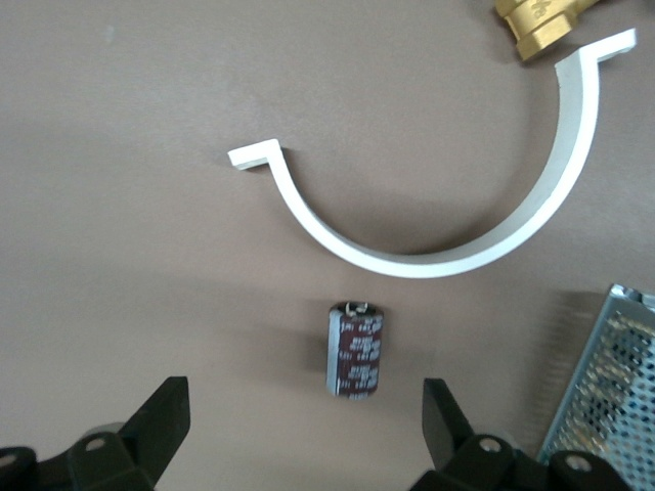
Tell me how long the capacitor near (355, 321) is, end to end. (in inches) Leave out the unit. 2.1
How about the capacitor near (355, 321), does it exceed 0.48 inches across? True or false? True
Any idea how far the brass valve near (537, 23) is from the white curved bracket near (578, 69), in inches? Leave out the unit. 1.1
